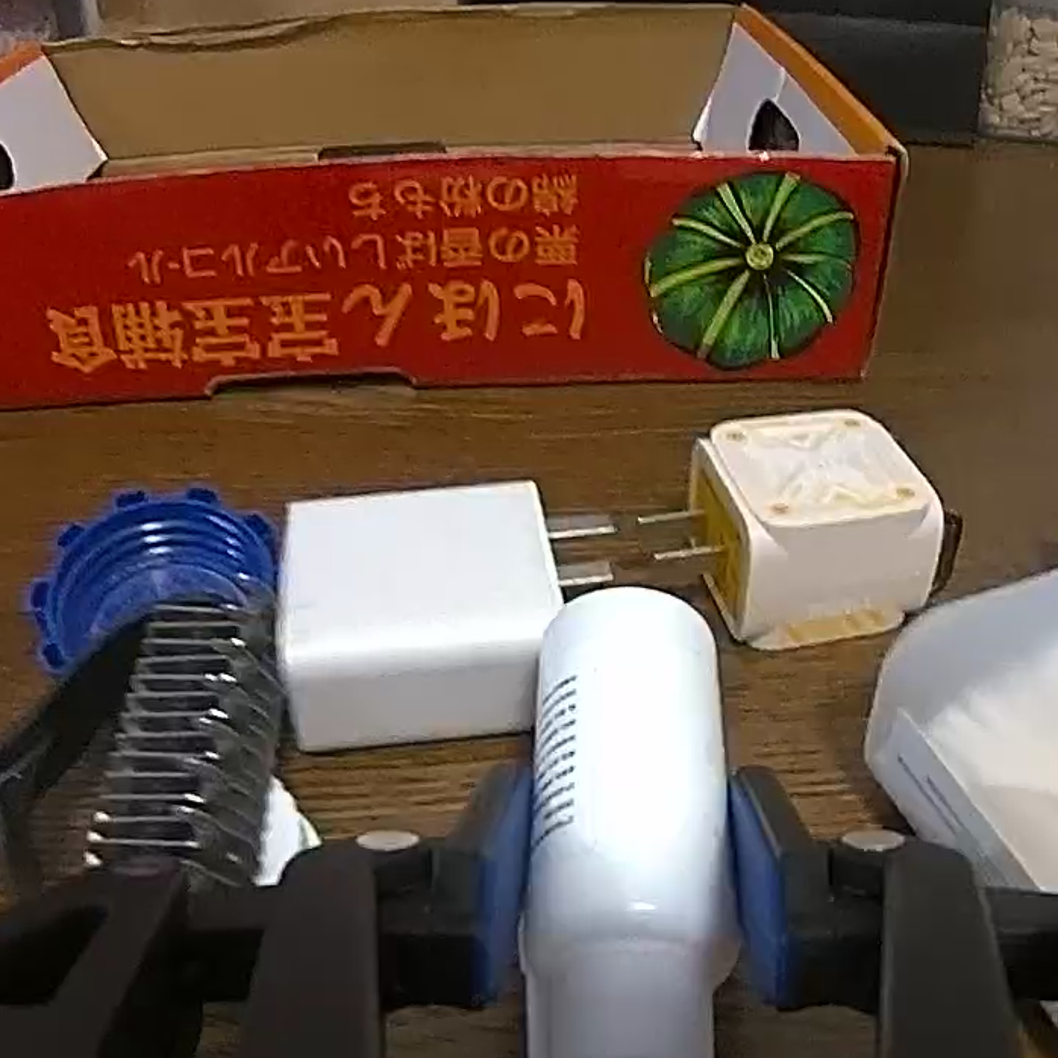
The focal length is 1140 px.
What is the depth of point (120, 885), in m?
0.09
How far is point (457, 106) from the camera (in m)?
0.48
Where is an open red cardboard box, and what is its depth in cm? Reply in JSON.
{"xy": [337, 293], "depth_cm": 29.1}
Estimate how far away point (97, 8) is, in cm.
51.8
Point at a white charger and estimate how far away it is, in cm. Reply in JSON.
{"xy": [413, 611], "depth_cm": 19.5}
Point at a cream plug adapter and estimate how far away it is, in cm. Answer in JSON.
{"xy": [813, 520], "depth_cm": 21.5}
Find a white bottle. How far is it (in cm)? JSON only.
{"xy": [625, 808], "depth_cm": 13.6}
